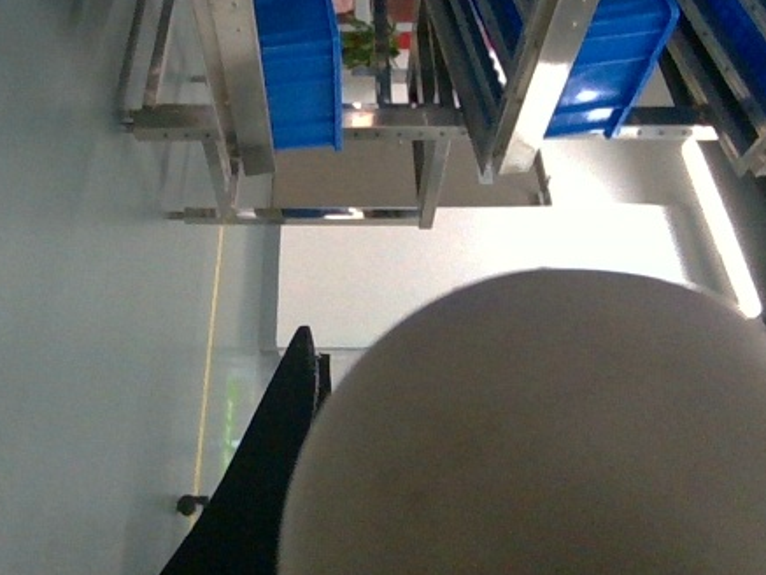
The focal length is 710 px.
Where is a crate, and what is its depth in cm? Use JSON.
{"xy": [297, 27], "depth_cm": 123.4}
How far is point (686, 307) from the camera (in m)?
0.093
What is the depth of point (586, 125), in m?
1.418
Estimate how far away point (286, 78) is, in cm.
131.5
